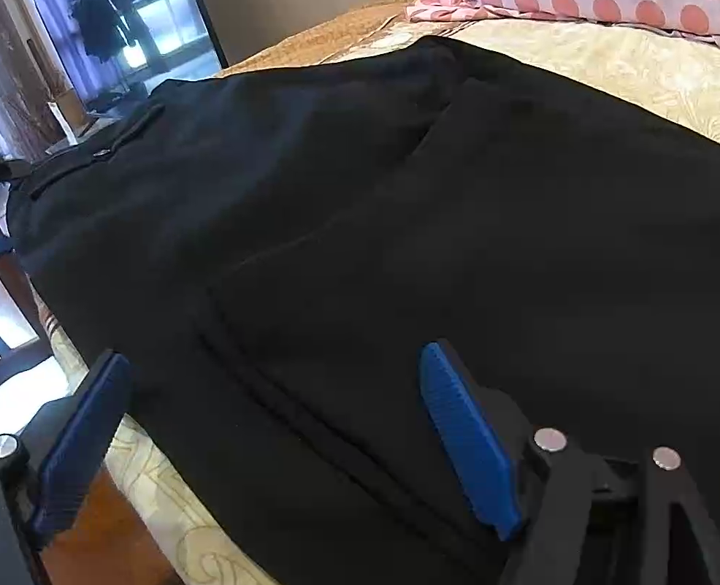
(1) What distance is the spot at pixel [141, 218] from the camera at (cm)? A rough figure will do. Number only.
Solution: 21
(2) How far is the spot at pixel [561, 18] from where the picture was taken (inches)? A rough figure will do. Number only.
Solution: 14
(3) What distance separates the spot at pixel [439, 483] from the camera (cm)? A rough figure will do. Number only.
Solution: 10
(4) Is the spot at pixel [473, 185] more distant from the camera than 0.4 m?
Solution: no
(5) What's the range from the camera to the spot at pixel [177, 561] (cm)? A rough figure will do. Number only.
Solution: 10
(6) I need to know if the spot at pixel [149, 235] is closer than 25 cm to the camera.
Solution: yes
